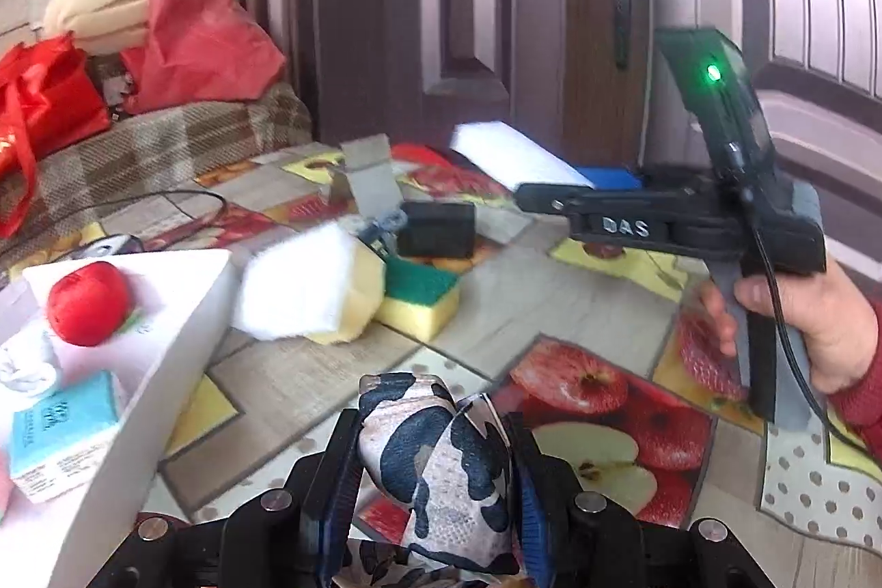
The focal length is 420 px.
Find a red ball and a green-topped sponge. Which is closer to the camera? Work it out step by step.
Red ball: at (88, 304), depth: about 21.5 cm
Green-topped sponge: at (419, 300), depth: about 24.0 cm
Depths: 21.5 < 24.0
Closer: red ball
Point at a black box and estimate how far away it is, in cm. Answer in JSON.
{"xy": [436, 229], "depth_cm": 32.9}
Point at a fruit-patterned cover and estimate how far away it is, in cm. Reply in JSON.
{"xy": [573, 410], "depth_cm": 20.3}
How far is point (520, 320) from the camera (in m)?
0.270
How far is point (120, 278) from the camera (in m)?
0.244
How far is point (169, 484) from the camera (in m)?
0.160
